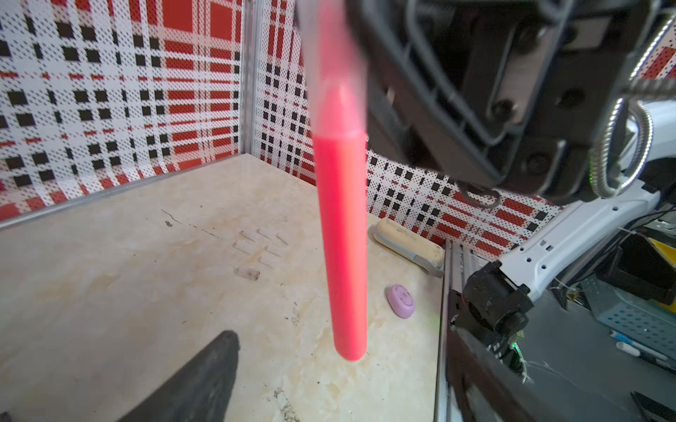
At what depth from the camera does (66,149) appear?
1.500 feet

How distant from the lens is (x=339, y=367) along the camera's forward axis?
0.342 m

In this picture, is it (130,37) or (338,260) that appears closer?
(338,260)

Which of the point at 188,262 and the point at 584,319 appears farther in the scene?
the point at 584,319

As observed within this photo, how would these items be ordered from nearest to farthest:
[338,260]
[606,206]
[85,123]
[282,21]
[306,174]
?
1. [338,260]
2. [606,206]
3. [85,123]
4. [282,21]
5. [306,174]

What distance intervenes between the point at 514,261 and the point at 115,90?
2.608 ft

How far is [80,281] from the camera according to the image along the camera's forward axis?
1.129ft

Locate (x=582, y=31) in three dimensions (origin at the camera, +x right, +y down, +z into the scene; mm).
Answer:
(76, -53, 75)

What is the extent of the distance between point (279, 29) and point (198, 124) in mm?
343

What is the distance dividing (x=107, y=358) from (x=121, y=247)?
0.614 feet

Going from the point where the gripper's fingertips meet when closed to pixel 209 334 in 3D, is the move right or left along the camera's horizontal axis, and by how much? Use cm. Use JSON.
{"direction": "left", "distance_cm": 18.5}

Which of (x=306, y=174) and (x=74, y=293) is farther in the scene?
(x=306, y=174)

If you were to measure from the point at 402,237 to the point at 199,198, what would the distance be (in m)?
0.493

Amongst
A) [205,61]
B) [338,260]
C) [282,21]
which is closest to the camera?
[338,260]

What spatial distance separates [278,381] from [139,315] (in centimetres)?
21.1

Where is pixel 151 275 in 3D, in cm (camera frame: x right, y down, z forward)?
(-30.4, 10.0, 37.9)

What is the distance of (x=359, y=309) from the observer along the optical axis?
9.1 cm

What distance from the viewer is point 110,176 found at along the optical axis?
0.541 m

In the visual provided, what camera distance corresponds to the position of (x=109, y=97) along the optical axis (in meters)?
0.482

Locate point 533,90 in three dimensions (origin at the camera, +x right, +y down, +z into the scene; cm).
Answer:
(6.2, -3.6, 7.6)

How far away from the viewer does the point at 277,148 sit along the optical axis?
0.830 meters

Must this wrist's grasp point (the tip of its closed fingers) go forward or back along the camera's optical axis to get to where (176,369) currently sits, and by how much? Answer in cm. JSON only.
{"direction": "forward", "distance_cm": 19.6}

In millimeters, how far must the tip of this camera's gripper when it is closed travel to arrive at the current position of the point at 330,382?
286

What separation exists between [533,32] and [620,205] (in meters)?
0.392

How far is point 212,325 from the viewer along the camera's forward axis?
0.343 metres

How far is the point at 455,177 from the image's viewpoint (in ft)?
0.317

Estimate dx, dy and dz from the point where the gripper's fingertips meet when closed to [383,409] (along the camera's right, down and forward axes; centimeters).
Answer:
(5.6, 19.9, 21.9)
